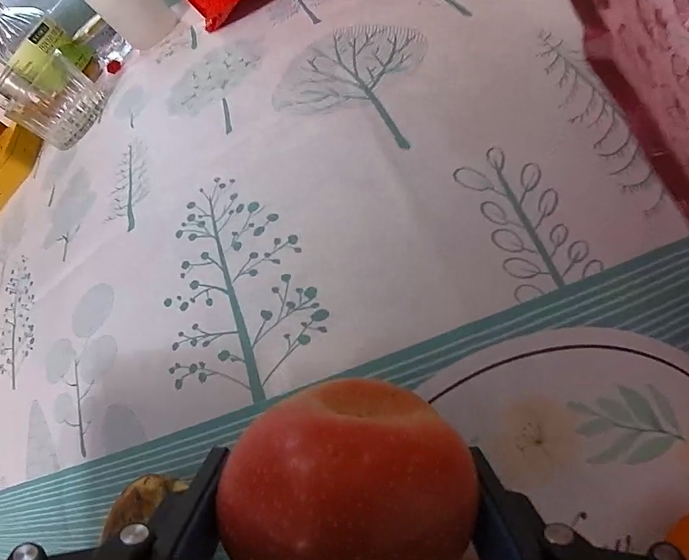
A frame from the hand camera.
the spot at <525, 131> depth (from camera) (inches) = 6.5
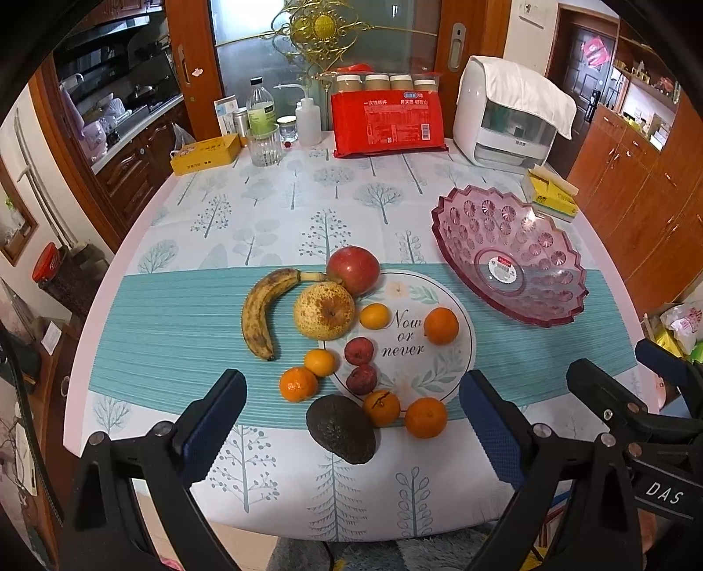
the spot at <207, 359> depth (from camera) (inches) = 12.4
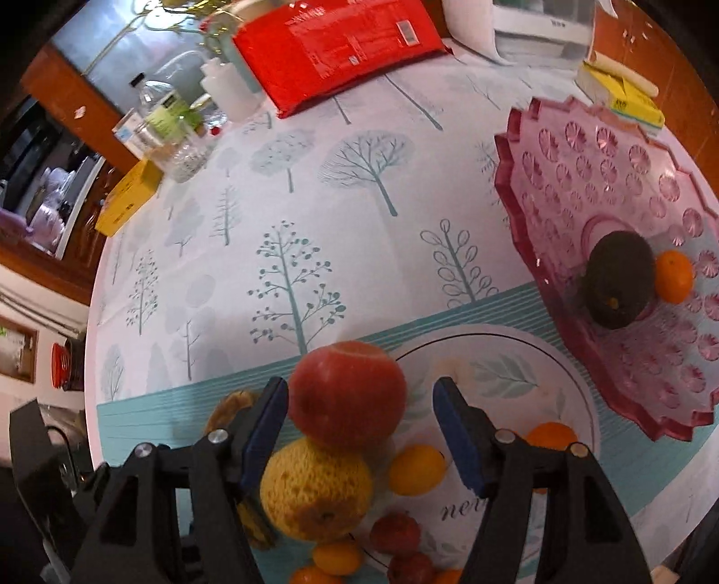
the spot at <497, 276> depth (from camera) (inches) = 7.1
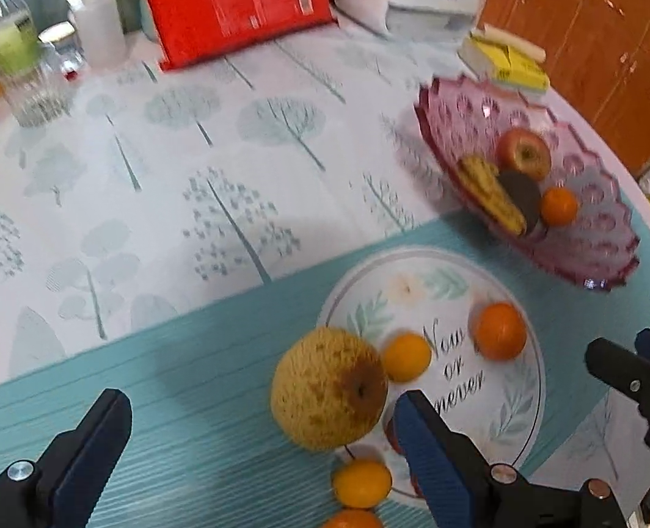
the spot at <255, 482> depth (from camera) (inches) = 7.9
